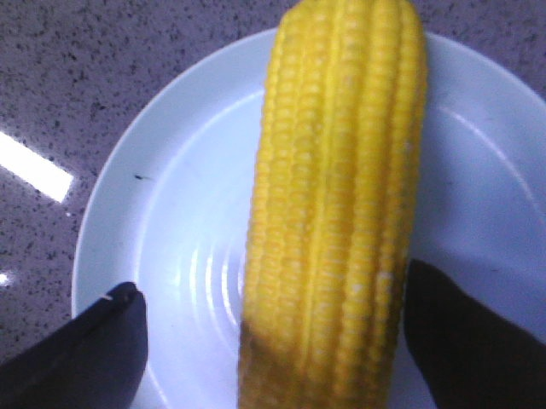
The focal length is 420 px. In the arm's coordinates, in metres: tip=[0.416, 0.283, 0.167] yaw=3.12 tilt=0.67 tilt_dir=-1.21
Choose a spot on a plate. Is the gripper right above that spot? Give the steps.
Plate: at (164, 227)
Going straight down, the gripper lands at: (281, 309)
Offset right in the picture ≈ -0.062 m
Offset up in the picture ≈ 0.034 m
Picture right, in the arm's axes = (cos(yaw), sin(yaw)) = (cos(3.12), sin(3.12)) = (-1.000, 0.022)
Picture up, in the arm's axes = (-sin(yaw), cos(yaw)) = (-0.022, -1.000)
Move = offset right · picture right + offset up · picture up = -0.062 · (-1.000, 0.022) + 0.034 · (-0.022, -1.000) = (0.061, -0.035) m
Target = tip + move = (0.416, 0.283) + (0.061, -0.035) = (0.477, 0.248) m
Distance to move = √(0.061² + (-0.035)²) = 0.070 m
Lined up (within 0.02 m)? 0.070 ≥ 0.02, so no
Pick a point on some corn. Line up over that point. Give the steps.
Corn: at (338, 159)
Going straight down, the gripper lands at: (281, 309)
Offset right in the picture ≈ 0.019 m
Offset up in the picture ≈ 0.038 m
Picture right, in the arm's axes = (cos(yaw), sin(yaw)) = (cos(3.12), sin(3.12)) = (-1.000, 0.022)
Picture up, in the arm's axes = (-sin(yaw), cos(yaw)) = (-0.022, -1.000)
Move = offset right · picture right + offset up · picture up = 0.019 · (-1.000, 0.022) + 0.038 · (-0.022, -1.000) = (-0.020, -0.038) m
Target = tip + move = (0.416, 0.283) + (-0.020, -0.038) = (0.396, 0.245) m
Distance to move = √((-0.020)² + (-0.038)²) = 0.043 m
Lined up already (within 0.02 m)? 0.043 ≥ 0.02, so no
